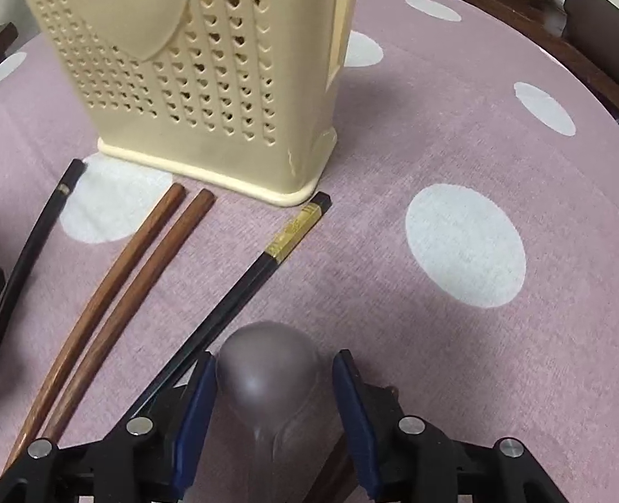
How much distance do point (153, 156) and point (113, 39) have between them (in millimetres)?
75

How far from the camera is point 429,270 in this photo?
150 millimetres

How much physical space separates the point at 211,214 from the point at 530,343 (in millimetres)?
163

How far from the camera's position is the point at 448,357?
13.1cm

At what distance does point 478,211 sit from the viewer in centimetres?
17.0

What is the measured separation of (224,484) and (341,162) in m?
0.157

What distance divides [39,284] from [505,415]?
0.735 feet

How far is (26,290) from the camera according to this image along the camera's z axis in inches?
5.05

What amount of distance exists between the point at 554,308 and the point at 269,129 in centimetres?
16.2

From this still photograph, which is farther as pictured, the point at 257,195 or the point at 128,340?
the point at 257,195

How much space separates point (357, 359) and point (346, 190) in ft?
0.265

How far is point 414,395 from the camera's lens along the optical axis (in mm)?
123

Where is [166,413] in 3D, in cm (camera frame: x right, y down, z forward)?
(-3.8, 4.3, 8.0)

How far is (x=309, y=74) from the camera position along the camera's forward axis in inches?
4.01

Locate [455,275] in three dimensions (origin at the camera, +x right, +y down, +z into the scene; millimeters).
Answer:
(67, 10, 150)

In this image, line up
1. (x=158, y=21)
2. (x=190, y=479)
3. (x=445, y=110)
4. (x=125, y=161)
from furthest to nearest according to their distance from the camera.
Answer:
(x=445, y=110)
(x=125, y=161)
(x=158, y=21)
(x=190, y=479)

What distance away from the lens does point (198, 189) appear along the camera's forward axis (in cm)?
16.2

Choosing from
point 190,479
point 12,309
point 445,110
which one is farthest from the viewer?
point 445,110

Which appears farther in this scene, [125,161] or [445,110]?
[445,110]

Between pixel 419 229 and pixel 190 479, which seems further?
pixel 419 229

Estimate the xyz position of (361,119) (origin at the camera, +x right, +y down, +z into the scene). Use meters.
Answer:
(0.032, -0.078, 0.196)

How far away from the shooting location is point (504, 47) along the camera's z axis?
0.294m

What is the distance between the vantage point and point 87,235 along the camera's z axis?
5.73 inches
